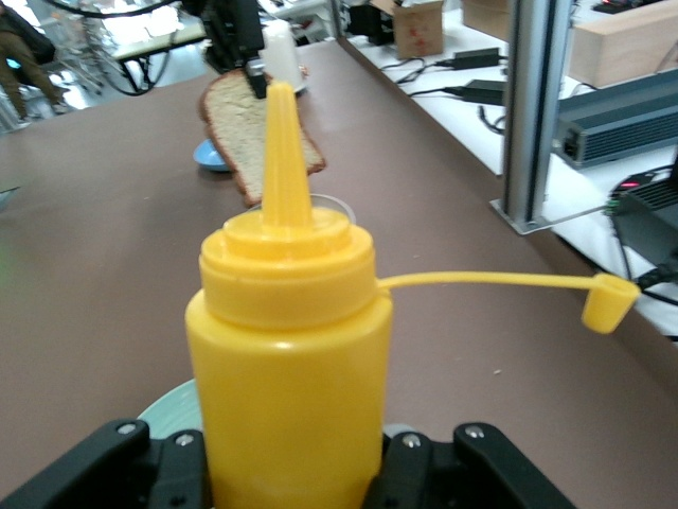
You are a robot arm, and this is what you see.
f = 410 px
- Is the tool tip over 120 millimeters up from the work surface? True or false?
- True
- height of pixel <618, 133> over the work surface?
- It's 39 millimeters up.
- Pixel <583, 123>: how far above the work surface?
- Its height is 52 millimeters.
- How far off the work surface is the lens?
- The camera is at 336 millimeters.
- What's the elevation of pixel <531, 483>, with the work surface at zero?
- It's 241 millimeters up.
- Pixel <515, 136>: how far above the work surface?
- It's 119 millimeters up.
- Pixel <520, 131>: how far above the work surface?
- Its height is 128 millimeters.
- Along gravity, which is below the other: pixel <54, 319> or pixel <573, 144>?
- Pixel <54, 319> is lower.
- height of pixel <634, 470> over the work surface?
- Its height is 0 millimeters.
